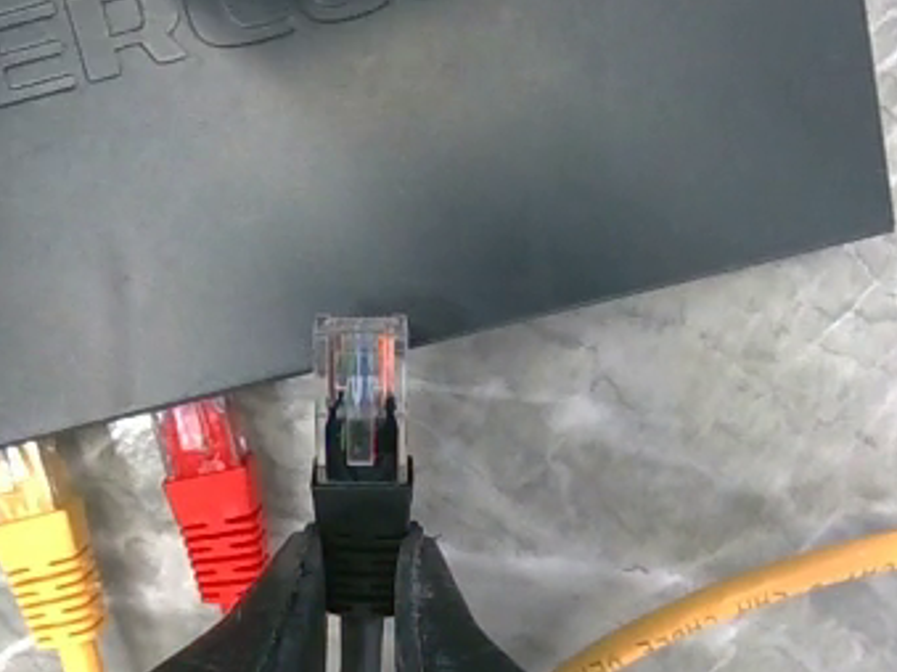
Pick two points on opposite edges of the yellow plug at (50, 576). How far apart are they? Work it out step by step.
True span ≈ 1.3 cm
Edge pixels: (14, 589), (94, 562)
Apparent span = √((94 - 14)² + (589 - 562)²) = 84 px
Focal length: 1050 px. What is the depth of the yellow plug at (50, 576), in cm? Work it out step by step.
Distance from the camera = focal length × true span / apparent span = 1050 × 1.3 / 84 = 16.2 cm
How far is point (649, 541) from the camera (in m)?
0.178
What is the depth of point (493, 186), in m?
0.139
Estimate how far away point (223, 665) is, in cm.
9.5
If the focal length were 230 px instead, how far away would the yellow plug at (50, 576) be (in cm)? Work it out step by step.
Distance from the camera = focal length × true span / apparent span = 230 × 1.3 / 84 = 3.6 cm
